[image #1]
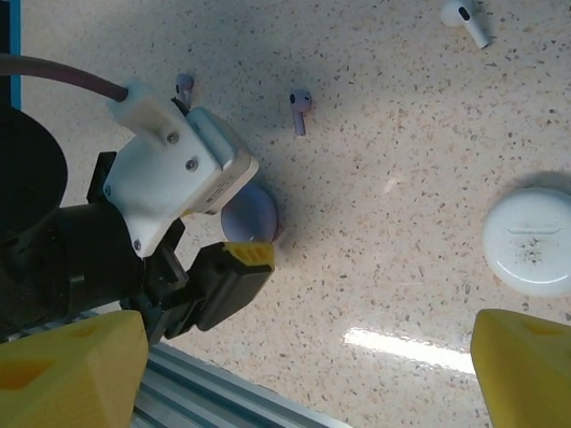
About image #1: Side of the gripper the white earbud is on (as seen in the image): right
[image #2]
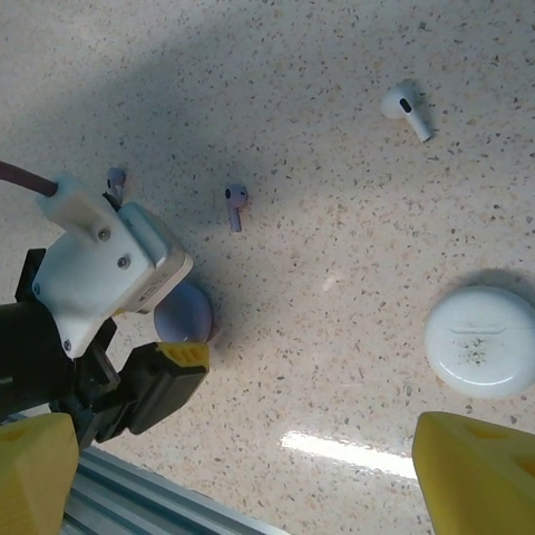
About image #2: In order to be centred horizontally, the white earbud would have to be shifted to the left.
